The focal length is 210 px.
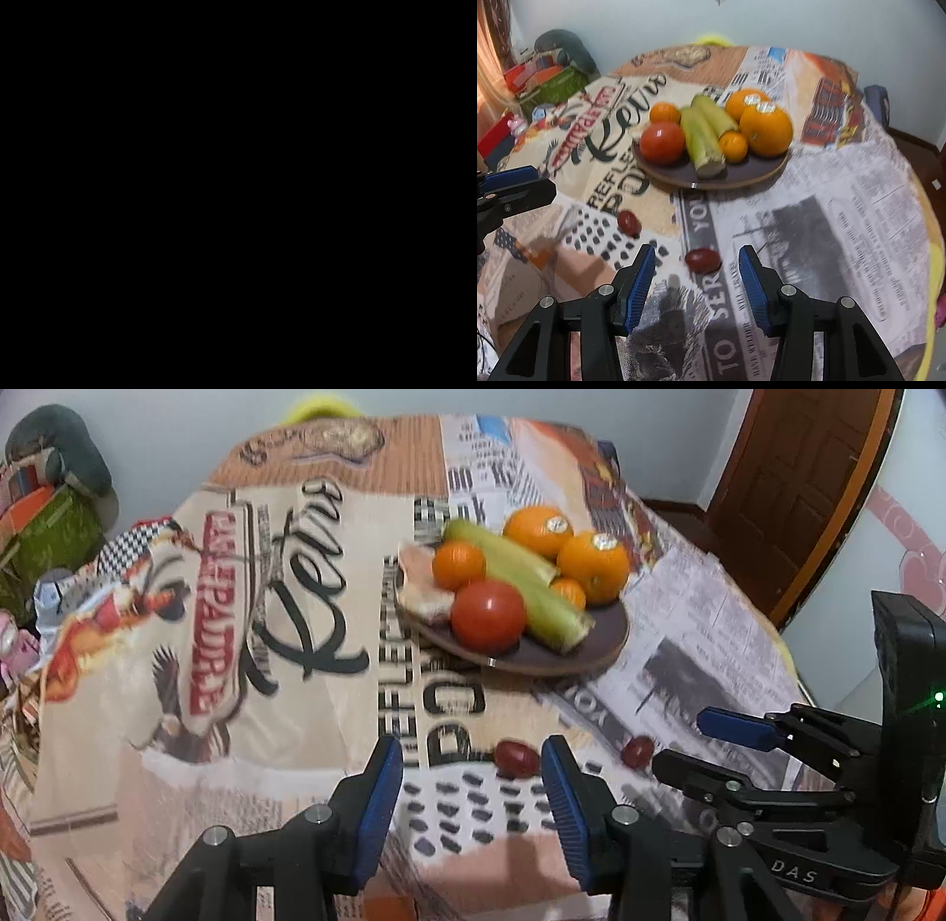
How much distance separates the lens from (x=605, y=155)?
0.869 feet

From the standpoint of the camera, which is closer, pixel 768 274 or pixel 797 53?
pixel 768 274

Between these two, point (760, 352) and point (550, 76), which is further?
point (550, 76)

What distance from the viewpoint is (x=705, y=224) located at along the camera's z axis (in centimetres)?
18.5

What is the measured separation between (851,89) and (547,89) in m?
1.559

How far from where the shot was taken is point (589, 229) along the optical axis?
0.616ft

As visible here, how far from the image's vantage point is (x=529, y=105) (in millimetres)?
966

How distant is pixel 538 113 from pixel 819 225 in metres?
0.824

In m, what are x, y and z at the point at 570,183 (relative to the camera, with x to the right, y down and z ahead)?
(-0.196, -0.012, 0.240)

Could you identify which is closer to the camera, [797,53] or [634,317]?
[634,317]

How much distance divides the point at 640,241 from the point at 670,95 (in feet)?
1.014

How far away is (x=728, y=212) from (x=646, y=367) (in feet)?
0.495

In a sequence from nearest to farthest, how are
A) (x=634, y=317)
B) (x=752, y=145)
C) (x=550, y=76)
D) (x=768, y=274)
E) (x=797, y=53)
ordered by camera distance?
1. (x=634, y=317)
2. (x=768, y=274)
3. (x=752, y=145)
4. (x=797, y=53)
5. (x=550, y=76)

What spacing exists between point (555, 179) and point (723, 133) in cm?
24.7

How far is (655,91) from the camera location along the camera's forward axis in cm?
37.1

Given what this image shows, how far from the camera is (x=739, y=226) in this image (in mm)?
183

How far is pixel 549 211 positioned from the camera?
0.683ft

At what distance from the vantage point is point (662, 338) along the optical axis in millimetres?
119

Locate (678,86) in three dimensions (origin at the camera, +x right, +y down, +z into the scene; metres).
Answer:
(-0.066, -0.221, 0.396)

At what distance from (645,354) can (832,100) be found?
0.445 meters

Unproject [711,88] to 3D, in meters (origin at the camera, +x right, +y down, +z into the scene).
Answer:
(0.004, -0.207, 0.386)

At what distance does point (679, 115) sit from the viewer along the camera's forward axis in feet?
0.766

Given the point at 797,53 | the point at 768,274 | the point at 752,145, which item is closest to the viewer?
the point at 768,274
